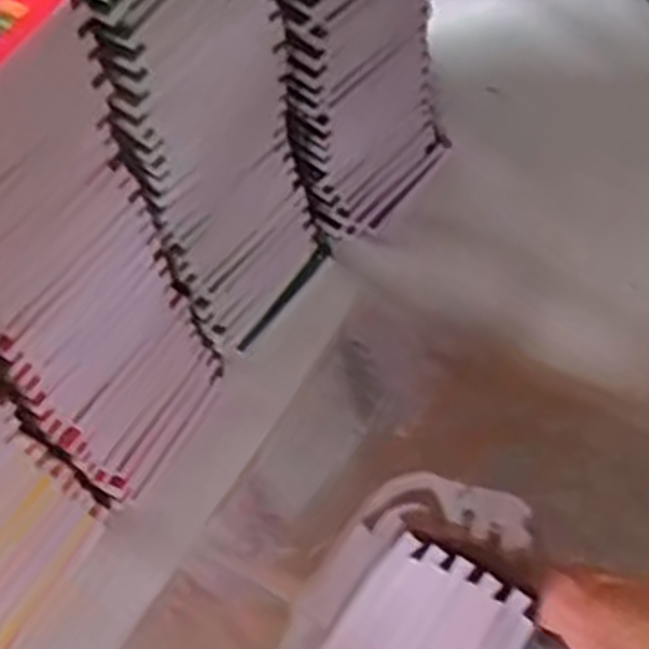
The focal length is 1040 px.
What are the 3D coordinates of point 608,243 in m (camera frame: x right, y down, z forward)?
(0.168, -0.048, 0.603)

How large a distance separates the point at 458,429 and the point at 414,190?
0.537 feet

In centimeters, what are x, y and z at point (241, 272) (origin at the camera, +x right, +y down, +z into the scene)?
(-4.4, -2.9, 56.3)

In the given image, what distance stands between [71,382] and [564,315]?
0.880 feet

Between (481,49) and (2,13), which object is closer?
(2,13)

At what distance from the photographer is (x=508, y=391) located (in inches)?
22.04

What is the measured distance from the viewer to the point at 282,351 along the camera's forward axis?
1.930 ft

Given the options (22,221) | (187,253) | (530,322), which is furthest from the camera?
(530,322)

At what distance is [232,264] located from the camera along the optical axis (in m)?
0.554

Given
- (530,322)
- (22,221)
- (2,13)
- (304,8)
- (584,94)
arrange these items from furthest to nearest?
(584,94) → (530,322) → (304,8) → (22,221) → (2,13)

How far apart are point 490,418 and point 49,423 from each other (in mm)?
221

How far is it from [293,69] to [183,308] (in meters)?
0.130

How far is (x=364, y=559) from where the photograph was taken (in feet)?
1.298

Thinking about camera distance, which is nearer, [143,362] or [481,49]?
[143,362]

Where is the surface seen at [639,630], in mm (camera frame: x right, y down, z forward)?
(116, 112, 384)

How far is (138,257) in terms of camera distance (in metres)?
0.478

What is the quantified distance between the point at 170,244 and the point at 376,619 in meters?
0.212

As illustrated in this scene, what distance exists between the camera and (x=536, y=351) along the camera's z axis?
0.569 m

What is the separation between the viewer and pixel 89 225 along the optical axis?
44.2 centimetres

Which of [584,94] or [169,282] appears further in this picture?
[584,94]

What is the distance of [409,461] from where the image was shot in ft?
1.799

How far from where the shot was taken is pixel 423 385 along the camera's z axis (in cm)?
56.6
